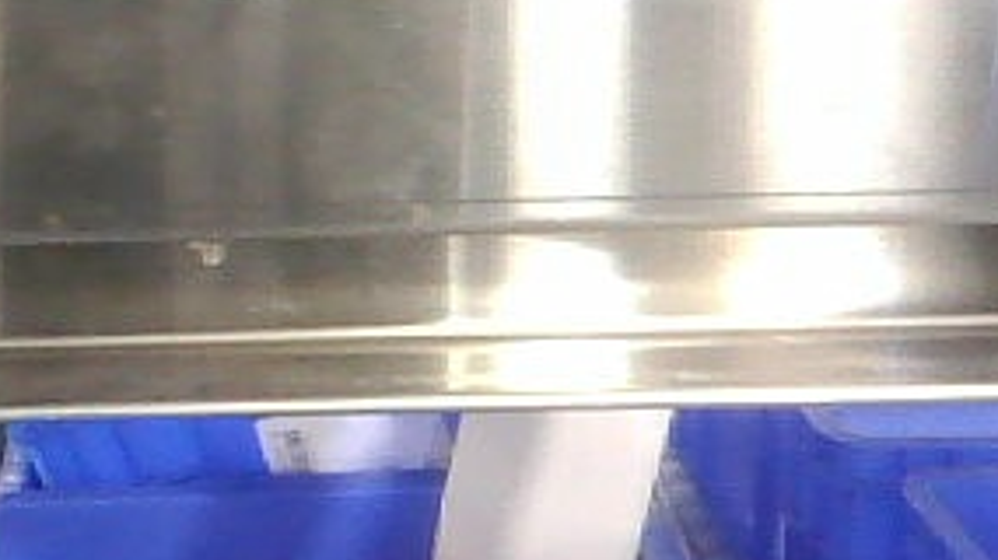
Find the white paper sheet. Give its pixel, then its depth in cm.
(544, 516), 84.9 cm
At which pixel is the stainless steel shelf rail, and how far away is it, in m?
(481, 96), 0.269 m
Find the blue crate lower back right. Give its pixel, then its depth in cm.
(821, 488), 100.4 cm
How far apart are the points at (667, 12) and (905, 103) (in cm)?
4.1
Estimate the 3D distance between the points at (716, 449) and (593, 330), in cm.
96.4
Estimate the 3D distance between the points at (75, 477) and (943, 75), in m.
0.711
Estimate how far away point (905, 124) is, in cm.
27.2
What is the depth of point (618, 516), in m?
0.832
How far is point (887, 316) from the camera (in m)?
0.313
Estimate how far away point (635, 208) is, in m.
0.273
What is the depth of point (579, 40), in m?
0.265
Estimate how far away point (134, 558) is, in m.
0.884
